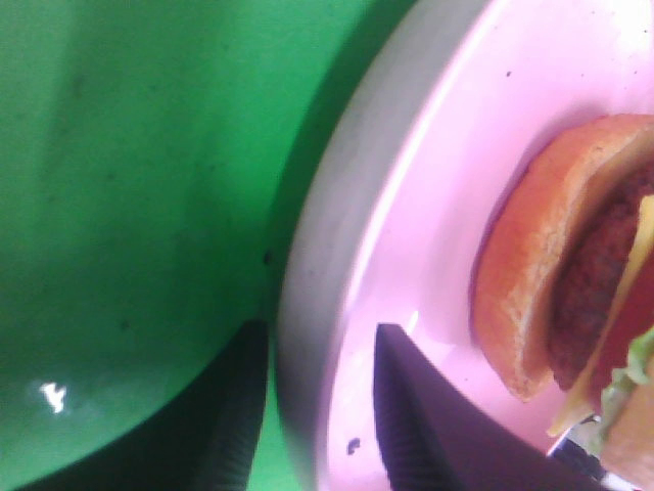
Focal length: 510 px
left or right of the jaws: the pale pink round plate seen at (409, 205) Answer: right
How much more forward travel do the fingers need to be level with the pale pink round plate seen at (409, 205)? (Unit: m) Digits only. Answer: 0.022
